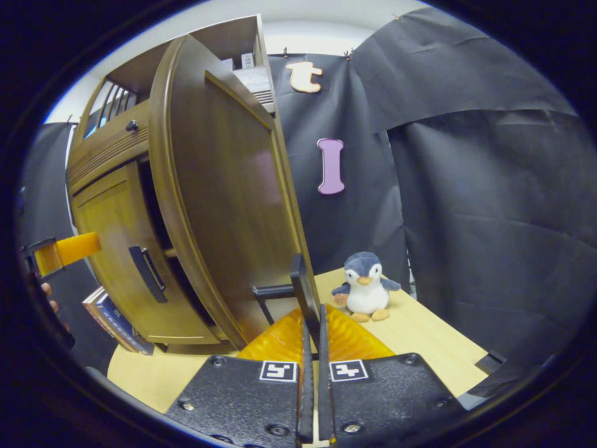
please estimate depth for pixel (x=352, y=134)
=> Roughly 0.902 metres.
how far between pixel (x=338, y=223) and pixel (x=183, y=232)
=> Roughly 0.940 metres.
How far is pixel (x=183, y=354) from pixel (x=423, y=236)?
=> Roughly 1.089 metres.
